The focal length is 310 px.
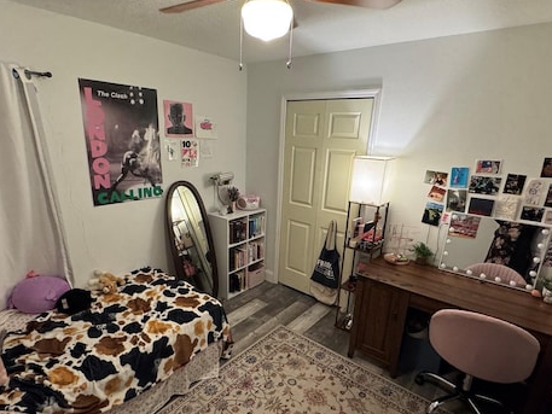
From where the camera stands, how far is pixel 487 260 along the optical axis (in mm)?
2206

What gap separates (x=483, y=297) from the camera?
77.2 inches

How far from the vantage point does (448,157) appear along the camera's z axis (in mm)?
2305

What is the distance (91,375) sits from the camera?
1485mm

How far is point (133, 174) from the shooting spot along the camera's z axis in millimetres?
2476

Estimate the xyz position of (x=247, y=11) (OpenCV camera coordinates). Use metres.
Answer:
(-0.11, -0.69, 1.17)

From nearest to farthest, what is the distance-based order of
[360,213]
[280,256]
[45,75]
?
[45,75]
[360,213]
[280,256]

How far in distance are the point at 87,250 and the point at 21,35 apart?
1.40 m

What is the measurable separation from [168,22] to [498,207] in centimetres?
250

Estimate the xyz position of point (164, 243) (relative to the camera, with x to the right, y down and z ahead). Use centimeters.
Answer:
(-103, 34, 282)

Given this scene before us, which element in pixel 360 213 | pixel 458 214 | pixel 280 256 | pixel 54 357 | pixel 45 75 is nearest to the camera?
pixel 54 357

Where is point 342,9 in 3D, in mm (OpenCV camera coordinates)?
(351, -1053, 1776)

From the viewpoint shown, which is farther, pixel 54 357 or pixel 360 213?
pixel 360 213

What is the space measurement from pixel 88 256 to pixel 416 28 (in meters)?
2.76

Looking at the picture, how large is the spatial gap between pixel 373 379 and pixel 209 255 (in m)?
1.76

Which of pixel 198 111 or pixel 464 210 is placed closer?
pixel 464 210

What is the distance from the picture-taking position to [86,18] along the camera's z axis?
2.09 meters

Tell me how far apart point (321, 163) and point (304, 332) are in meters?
1.52

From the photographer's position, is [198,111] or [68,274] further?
[198,111]

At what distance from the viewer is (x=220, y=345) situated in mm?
2136

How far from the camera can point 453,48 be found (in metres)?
2.20

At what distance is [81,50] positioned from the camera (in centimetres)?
212

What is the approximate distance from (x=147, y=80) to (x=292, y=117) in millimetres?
1297
